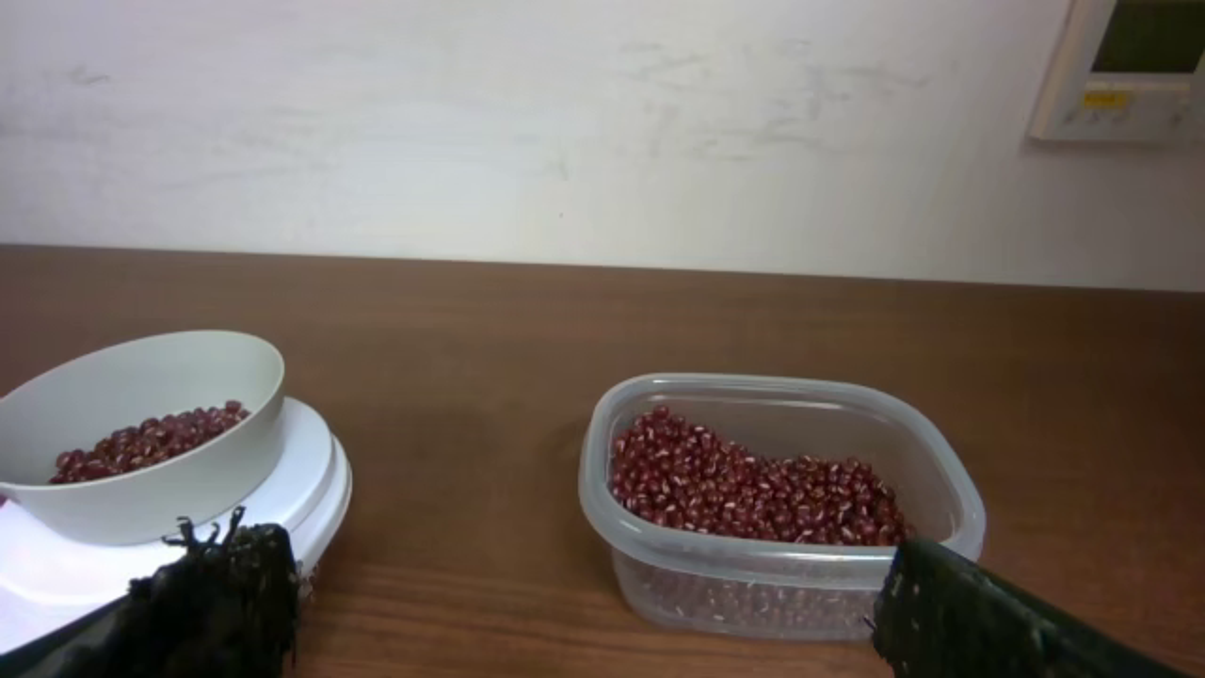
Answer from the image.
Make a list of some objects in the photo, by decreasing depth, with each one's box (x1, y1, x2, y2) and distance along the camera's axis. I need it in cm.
1. white wall control panel: [1030, 0, 1205, 141], 49.7 cm
2. white bowl: [0, 331, 284, 544], 29.9 cm
3. white kitchen scale: [0, 397, 352, 654], 25.0 cm
4. clear plastic container: [580, 375, 987, 640], 24.0 cm

